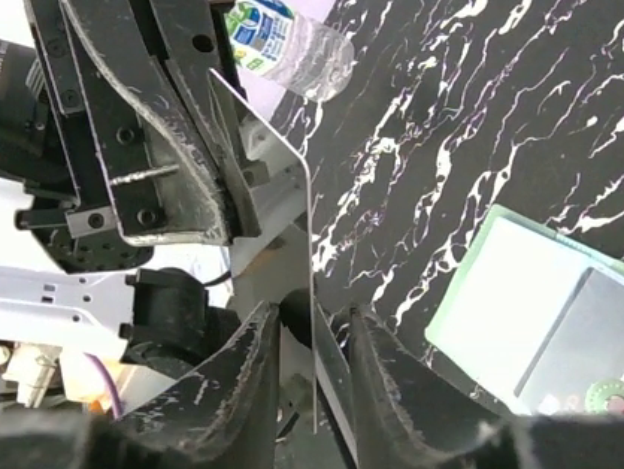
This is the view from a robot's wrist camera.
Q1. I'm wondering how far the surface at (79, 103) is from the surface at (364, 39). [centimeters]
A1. about 43.9 cm

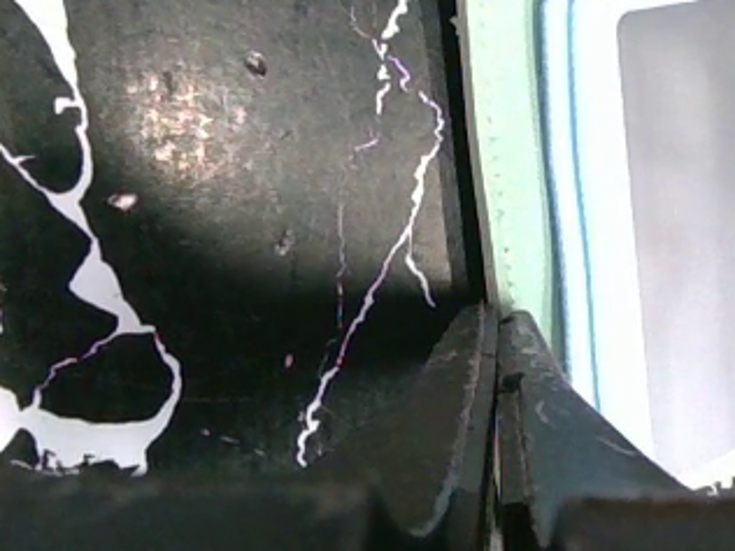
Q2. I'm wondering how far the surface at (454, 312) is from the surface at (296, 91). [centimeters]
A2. about 4.5 cm

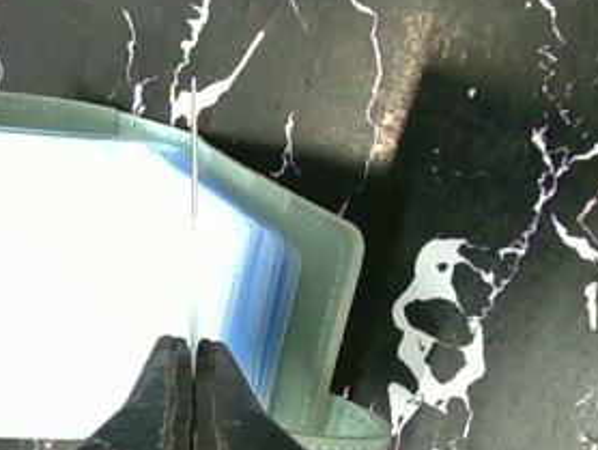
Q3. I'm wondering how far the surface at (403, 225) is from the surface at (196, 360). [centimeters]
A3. about 9.1 cm

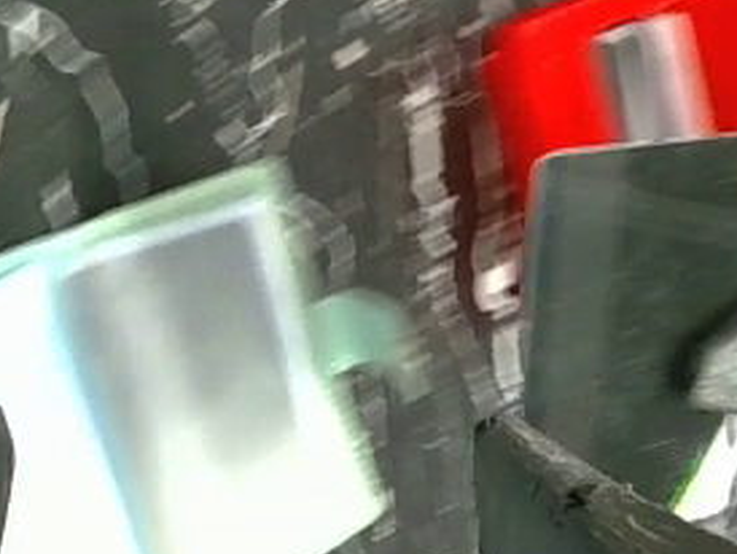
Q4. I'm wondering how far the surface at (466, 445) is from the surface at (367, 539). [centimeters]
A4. about 5.8 cm

